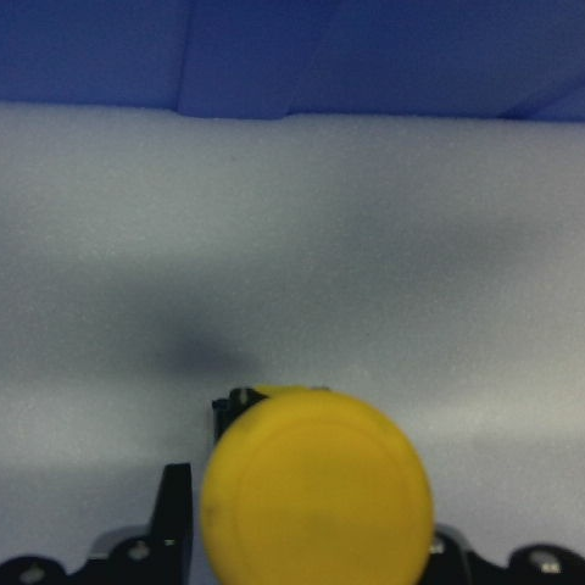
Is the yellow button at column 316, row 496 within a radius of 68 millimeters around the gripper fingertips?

Yes

